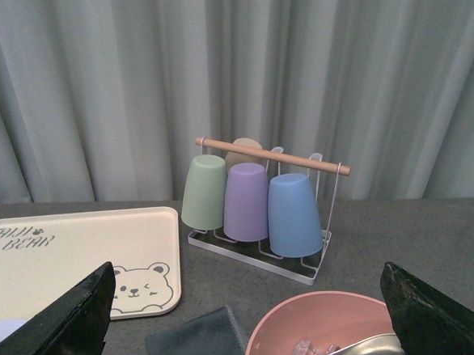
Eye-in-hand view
What distance lies between the pink bowl at 328,335 and the tips of the gripper?
A: 55 centimeters B: 31 centimeters
B
